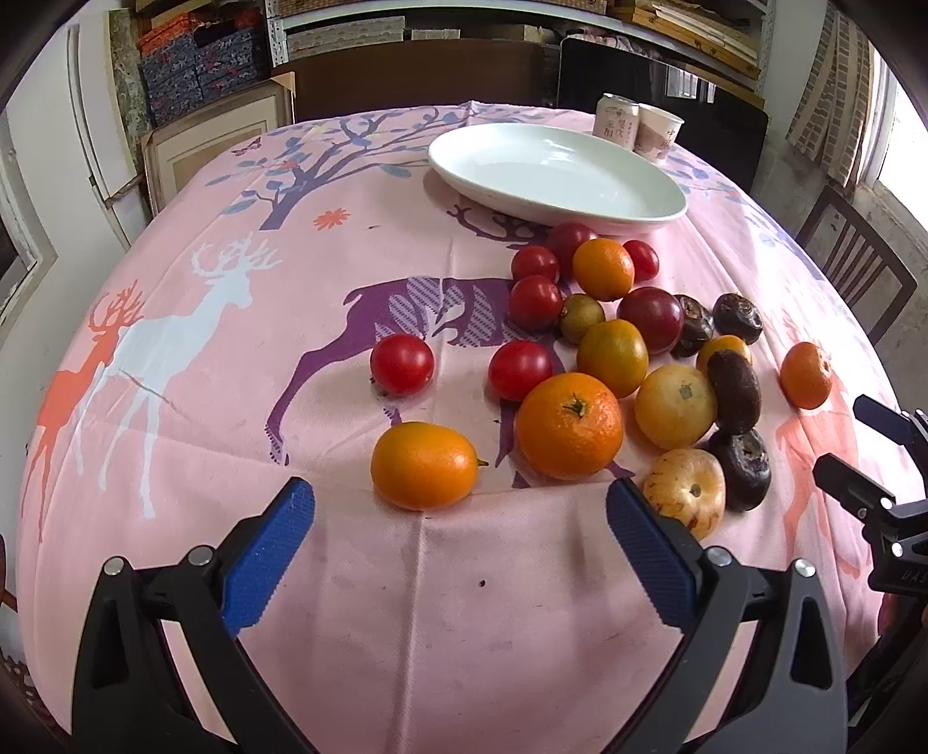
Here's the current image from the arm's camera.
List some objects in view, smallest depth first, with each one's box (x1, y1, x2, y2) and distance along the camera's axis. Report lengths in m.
1. pale yellow round fruit: [642, 449, 726, 540], 0.116 m
2. dark brown dried fruit: [706, 349, 762, 435], 0.124 m
3. dark brown dried fruit: [702, 430, 771, 513], 0.129 m
4. pale yellow round fruit: [635, 364, 717, 450], 0.138 m
5. red cherry tomato: [488, 340, 553, 402], 0.156 m
6. red cherry tomato: [370, 334, 434, 397], 0.157 m
7. small green fruit: [559, 294, 606, 345], 0.179 m
8. red cherry tomato: [508, 274, 563, 330], 0.180 m
9. dark brown dried fruit: [671, 294, 713, 358], 0.181 m
10. dark brown dried fruit: [713, 293, 763, 345], 0.193 m
11. red cherry tomato: [511, 245, 560, 283], 0.197 m
12. red cherry tomato: [545, 222, 598, 279], 0.202 m
13. red cherry tomato: [623, 240, 660, 283], 0.215 m
14. white oval plate: [429, 124, 687, 234], 0.322 m
15. paper cup: [634, 103, 684, 162], 0.351 m
16. white can: [593, 93, 639, 150], 0.357 m

